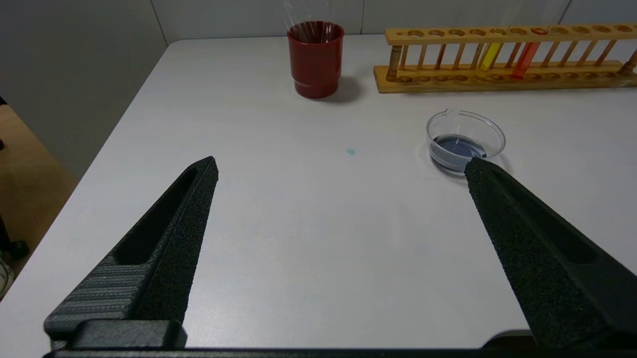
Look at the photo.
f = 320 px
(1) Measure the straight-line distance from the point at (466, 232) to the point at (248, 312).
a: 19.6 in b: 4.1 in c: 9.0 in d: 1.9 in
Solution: c
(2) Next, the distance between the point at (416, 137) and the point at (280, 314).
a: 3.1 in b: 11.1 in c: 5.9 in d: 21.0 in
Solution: b
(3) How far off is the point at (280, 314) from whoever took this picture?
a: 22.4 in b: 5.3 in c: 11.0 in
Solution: c
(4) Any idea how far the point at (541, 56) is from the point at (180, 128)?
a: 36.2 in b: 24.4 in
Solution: b
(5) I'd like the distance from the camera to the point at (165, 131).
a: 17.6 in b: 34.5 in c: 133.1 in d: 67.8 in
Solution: a
